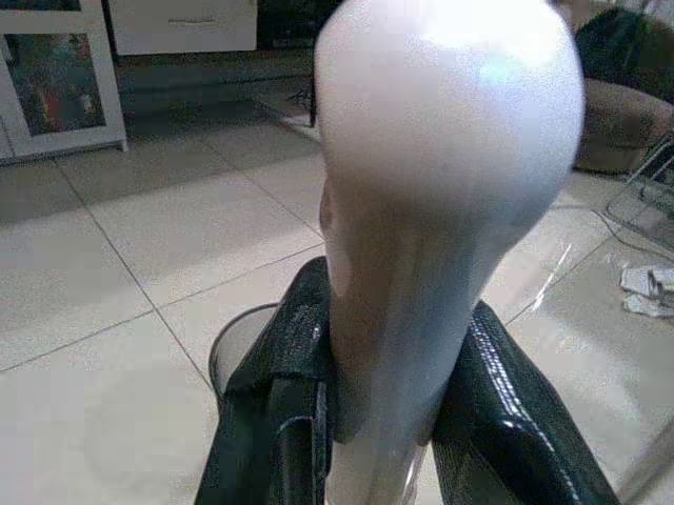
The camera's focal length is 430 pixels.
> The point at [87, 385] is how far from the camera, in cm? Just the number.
76.7
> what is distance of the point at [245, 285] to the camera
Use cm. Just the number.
99.2
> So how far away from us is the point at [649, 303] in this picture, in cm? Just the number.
117.0
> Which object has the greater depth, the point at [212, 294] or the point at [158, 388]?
point at [212, 294]
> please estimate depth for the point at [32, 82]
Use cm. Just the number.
113.5
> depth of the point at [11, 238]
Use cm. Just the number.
101.4
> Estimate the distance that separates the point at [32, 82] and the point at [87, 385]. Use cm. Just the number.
86.8
